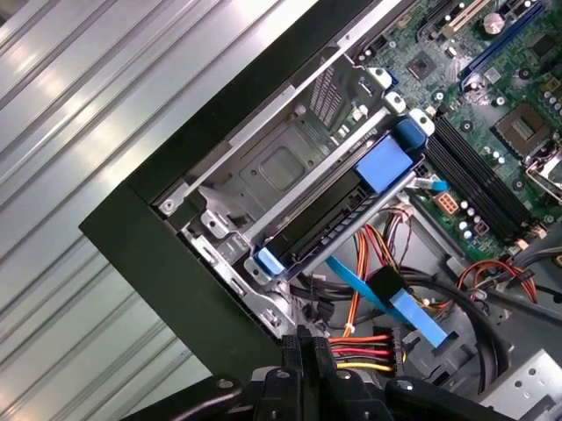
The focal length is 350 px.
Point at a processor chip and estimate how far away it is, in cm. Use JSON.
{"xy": [522, 129], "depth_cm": 32.5}
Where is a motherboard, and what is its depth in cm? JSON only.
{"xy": [477, 63], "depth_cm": 32.4}
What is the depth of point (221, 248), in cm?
19.4
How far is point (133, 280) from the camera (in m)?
0.178
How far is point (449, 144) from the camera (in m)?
0.323
